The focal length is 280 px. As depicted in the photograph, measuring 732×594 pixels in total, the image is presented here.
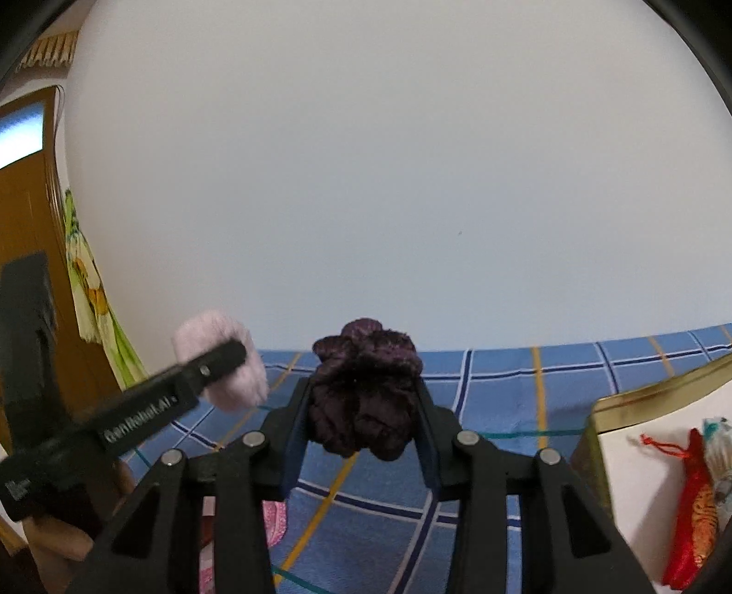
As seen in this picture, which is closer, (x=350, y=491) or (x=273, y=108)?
(x=350, y=491)

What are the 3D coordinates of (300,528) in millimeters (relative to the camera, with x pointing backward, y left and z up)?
(-140, 44, -156)

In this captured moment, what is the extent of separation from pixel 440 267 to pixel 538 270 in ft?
0.315

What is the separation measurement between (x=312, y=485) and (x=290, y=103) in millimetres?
357

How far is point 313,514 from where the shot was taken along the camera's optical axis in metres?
0.150

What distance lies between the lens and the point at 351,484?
171 mm

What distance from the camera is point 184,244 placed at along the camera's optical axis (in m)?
0.405

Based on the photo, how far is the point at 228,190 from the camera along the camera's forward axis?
1.057 feet

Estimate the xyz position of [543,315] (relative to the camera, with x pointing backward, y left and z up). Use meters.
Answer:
(-0.240, -0.175, -0.016)

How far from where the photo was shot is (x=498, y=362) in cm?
25.3

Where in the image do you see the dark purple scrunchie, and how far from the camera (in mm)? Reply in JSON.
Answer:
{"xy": [364, 390], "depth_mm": 97}

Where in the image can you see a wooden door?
[30, 214]

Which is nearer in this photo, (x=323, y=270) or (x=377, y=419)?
(x=377, y=419)

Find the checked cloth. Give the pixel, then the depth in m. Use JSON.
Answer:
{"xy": [496, 404], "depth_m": 0.205}

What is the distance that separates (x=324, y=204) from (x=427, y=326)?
0.555ft

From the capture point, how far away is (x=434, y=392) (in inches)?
9.60

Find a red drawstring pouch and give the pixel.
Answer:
(690, 505)

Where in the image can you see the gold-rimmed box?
(644, 394)

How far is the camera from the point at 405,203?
0.825 feet

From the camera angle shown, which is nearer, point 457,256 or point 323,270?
point 457,256

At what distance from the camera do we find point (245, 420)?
0.268 meters

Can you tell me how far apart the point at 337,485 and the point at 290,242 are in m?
0.260
